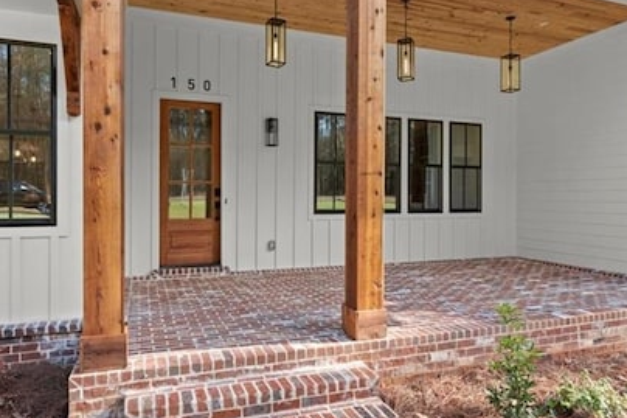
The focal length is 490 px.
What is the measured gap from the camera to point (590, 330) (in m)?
4.34

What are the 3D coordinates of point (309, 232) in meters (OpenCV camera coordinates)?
(-0.06, 0.31, 6.56)

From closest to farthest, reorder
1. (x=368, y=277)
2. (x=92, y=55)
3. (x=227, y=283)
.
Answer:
(x=92, y=55), (x=368, y=277), (x=227, y=283)

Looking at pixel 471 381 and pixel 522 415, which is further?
pixel 471 381

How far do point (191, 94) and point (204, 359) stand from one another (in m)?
3.76

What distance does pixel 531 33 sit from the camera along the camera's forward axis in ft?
21.5

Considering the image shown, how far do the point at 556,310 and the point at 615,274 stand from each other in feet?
8.15

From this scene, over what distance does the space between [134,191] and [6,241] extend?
1915mm

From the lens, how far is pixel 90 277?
2.67 m

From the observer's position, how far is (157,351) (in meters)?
3.03

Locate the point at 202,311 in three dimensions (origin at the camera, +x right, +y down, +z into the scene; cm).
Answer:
(-94, 86, 413)

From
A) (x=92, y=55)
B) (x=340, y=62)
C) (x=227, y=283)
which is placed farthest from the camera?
(x=340, y=62)

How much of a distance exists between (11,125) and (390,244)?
4.92 m

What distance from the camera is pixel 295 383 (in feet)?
9.62

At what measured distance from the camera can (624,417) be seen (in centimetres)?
313

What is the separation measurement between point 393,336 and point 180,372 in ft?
4.92

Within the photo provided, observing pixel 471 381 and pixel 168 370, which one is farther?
pixel 471 381

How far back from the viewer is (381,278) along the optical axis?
11.4ft

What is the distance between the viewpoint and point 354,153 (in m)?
3.38

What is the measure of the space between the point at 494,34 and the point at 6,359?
6.50m

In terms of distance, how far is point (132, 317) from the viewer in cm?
386

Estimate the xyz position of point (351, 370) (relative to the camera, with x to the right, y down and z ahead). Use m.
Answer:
(0.24, 1.02, 3.17)

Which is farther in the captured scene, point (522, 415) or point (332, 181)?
point (332, 181)
